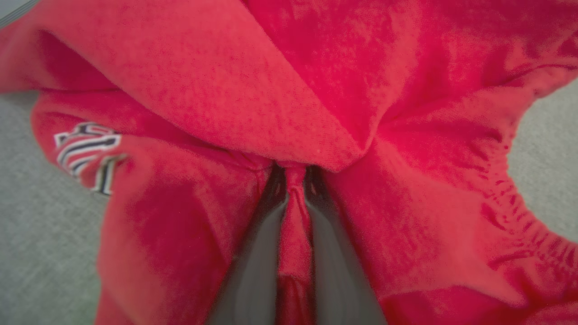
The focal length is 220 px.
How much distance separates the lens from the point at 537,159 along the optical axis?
10.5cm

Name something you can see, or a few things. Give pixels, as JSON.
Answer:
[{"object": "red garment", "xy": [406, 136]}]

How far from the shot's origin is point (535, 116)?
0.112 m

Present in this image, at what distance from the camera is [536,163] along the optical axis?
105 mm
